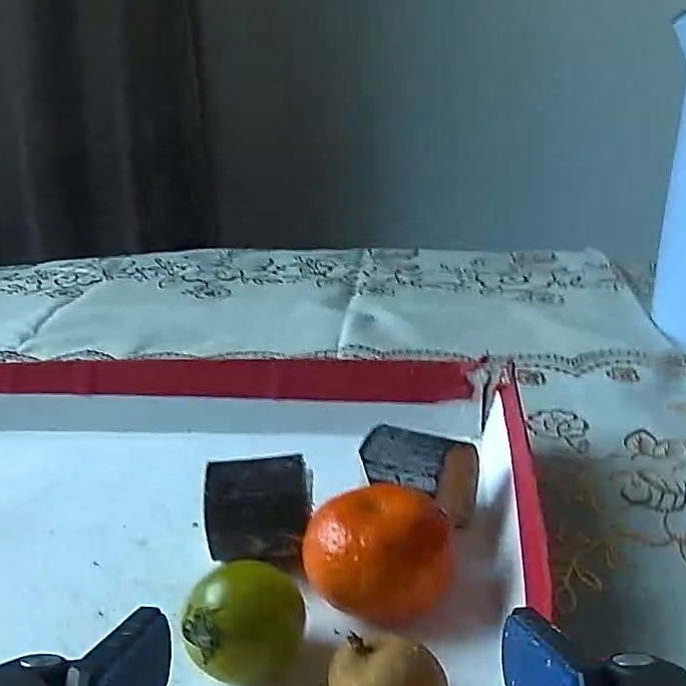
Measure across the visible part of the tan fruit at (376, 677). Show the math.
Real size: about 2.9 cm
Edges: (328, 679), (445, 675)
Size in pixels = sqrt((445 - 328)^2 + (679 - 675)^2) = 117 px
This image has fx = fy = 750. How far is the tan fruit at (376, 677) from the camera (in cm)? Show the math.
Distance from the camera = focal length * real size / size in pixels = 750 * 2.9 / 117 = 18.6 cm
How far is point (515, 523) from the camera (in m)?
0.235
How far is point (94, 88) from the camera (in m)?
1.101
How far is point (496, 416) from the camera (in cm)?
29.7
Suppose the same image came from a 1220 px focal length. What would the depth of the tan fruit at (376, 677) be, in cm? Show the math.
Distance from the camera = focal length * real size / size in pixels = 1220 * 2.9 / 117 = 30.2 cm
